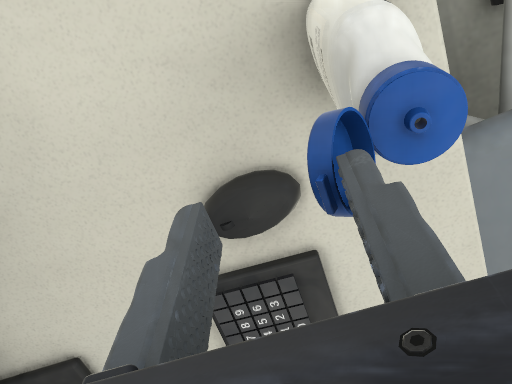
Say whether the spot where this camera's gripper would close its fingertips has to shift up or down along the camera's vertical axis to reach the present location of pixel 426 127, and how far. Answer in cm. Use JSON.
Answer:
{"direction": "up", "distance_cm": 2.9}

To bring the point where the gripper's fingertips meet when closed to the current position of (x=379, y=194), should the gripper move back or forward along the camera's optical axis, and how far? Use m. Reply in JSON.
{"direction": "back", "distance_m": 0.041}

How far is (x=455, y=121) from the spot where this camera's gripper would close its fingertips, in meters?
0.080

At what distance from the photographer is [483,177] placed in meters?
0.665

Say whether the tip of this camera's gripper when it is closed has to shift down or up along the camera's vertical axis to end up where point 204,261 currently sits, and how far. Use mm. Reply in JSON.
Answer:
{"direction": "down", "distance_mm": 18}

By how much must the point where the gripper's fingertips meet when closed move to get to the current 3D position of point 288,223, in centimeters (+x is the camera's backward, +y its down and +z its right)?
(-27.9, 2.7, 2.5)

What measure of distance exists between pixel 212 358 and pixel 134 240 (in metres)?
0.396

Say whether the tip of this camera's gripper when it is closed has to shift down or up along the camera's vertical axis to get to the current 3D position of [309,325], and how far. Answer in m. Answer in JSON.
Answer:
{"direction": "down", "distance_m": 0.017}

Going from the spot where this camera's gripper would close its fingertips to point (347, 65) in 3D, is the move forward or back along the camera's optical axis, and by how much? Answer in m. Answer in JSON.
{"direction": "forward", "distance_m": 0.049}

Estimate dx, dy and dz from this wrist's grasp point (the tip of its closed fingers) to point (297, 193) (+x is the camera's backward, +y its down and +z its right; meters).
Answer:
(-0.246, -0.002, 0.031)

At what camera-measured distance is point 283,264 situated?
0.441 m

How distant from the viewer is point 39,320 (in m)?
0.497

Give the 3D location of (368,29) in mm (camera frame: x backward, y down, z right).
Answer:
(-199, -73, 51)

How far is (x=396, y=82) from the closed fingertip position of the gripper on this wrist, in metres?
0.065

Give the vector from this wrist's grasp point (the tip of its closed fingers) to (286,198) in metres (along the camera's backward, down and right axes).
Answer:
(-0.236, 0.002, 0.020)

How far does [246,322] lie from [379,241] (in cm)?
39.2

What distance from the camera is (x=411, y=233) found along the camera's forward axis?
97 millimetres

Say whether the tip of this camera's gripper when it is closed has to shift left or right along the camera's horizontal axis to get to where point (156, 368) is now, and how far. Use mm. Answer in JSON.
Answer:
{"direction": "left", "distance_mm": 23}

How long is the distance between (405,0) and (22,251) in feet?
1.404

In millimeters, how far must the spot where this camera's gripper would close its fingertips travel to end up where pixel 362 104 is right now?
59
